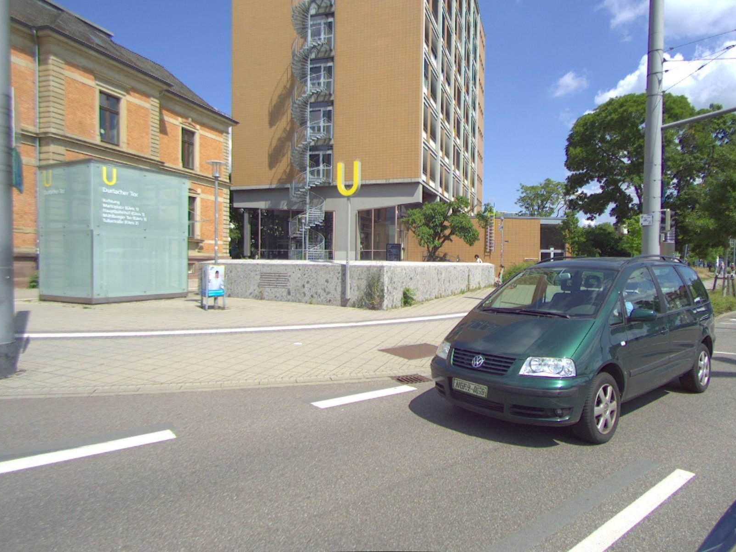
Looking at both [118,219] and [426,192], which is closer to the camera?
[118,219]

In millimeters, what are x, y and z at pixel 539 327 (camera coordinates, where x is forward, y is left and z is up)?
(4316, -1644, -472)

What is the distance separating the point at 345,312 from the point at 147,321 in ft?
16.4

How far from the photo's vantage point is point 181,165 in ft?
95.9

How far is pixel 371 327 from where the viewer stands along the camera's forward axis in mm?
10701

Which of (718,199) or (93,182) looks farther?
(718,199)

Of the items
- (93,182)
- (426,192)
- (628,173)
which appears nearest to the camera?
(93,182)

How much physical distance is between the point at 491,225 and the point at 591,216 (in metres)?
24.6

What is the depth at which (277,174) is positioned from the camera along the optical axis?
1601 inches

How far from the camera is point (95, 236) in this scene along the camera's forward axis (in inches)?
548

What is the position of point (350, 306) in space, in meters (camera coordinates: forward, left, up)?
(14.42, 0.53, -0.91)

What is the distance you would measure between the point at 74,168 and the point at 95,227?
6.17ft

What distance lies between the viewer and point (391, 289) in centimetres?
1433

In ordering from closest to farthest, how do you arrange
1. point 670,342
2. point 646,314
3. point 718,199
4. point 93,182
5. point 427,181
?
point 646,314
point 670,342
point 93,182
point 718,199
point 427,181

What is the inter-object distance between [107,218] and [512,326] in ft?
44.7

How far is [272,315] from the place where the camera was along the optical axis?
12154 millimetres

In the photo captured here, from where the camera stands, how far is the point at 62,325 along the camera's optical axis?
9973 millimetres

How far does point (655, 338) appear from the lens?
15.2ft

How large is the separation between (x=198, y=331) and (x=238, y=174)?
34.8m

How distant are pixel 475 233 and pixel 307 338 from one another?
88.1 feet

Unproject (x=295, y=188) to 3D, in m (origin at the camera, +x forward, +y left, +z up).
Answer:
(40.48, 6.38, 7.41)

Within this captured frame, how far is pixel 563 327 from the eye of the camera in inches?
165

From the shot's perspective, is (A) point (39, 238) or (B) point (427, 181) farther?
(B) point (427, 181)
